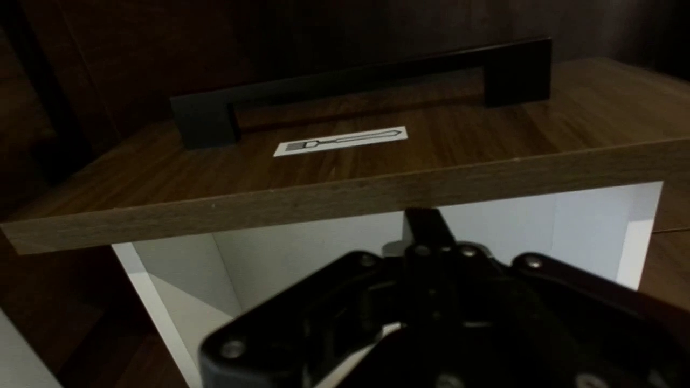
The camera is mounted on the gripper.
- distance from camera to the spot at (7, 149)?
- 23.9 cm.
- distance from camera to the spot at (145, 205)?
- 18.0 cm.
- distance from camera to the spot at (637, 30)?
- 85.7 cm.
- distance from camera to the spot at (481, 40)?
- 88.4 cm.
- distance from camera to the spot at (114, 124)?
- 33.4 cm.
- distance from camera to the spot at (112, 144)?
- 33.1 cm.
